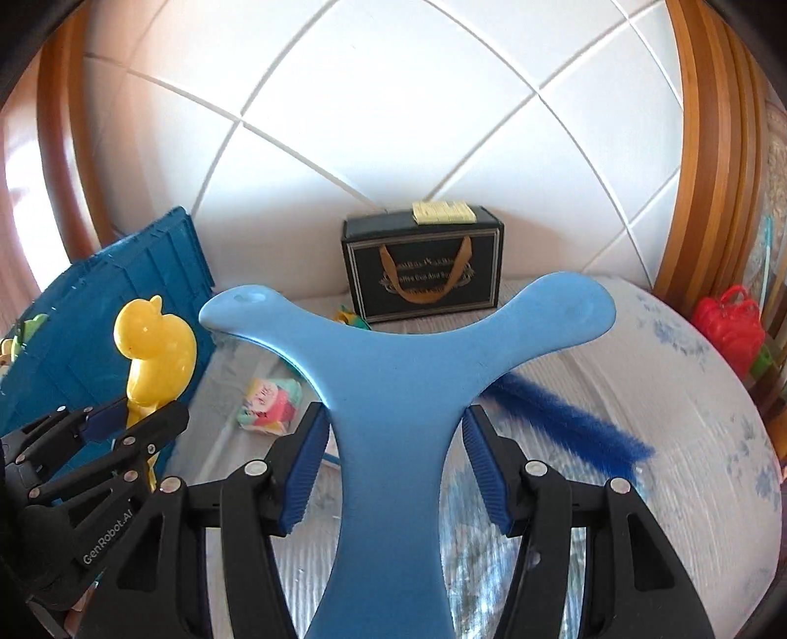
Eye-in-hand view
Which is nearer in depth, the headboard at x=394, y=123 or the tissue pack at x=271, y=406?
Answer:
tissue pack
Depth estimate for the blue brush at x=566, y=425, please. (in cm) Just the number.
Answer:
34.8
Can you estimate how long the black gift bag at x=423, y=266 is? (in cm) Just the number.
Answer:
28.4
